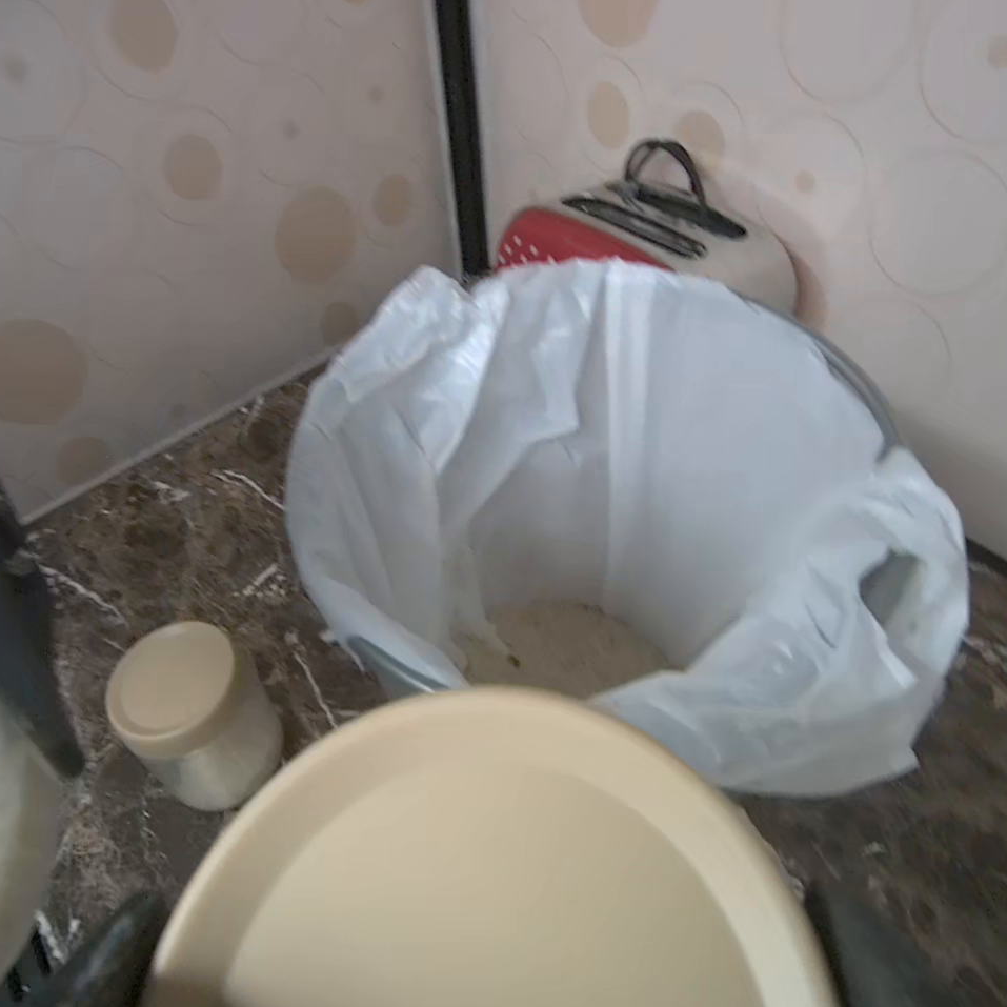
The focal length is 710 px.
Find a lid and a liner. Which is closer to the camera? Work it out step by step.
Lid: pixel (489, 938), depth ≈ 7.9 cm
Liner: pixel (631, 446), depth ≈ 43.9 cm
Depths: 7.9 < 43.9
Closer: lid
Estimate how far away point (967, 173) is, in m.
0.51
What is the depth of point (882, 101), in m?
0.53
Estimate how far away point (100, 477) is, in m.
0.80
